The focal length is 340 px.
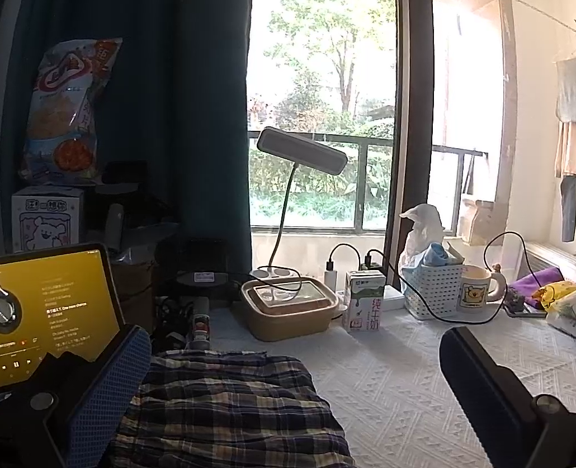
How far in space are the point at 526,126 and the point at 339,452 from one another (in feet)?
8.18

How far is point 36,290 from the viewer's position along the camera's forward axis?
1.188ft

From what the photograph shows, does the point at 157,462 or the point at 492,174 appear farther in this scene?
the point at 492,174

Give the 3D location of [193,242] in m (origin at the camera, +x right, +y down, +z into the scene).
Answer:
(-0.167, 0.016, 0.597)

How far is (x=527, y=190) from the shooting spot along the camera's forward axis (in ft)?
6.58

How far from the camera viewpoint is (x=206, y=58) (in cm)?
49.8

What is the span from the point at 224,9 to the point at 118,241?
1.339 feet

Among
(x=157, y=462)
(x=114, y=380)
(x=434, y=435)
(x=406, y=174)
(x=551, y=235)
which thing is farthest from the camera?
(x=551, y=235)

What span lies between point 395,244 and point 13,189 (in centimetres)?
79.1

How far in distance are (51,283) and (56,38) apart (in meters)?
0.51

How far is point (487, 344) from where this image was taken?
1.707 feet

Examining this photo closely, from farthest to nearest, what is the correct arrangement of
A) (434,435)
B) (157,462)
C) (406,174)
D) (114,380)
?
(406,174)
(434,435)
(157,462)
(114,380)

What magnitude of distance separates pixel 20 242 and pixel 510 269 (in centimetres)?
276.5

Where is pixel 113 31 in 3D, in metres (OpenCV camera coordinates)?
(-0.349, -0.403, 0.536)

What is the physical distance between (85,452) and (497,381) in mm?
105

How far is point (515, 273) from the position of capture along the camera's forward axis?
2203mm

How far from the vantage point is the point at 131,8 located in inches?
20.59

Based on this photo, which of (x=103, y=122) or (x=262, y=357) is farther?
(x=103, y=122)

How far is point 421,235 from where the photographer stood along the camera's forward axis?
683mm

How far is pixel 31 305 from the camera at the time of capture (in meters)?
0.35

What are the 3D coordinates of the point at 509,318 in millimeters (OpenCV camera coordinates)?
(462, 178, 599)

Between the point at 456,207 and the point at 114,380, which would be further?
the point at 456,207

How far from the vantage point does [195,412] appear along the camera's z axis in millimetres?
290
